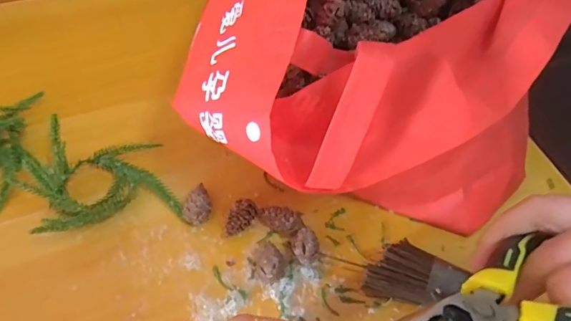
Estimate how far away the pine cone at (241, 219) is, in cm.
39.5
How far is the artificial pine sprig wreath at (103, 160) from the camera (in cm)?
39.6
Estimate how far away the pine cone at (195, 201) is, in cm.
39.9
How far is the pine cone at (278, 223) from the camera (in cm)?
39.6
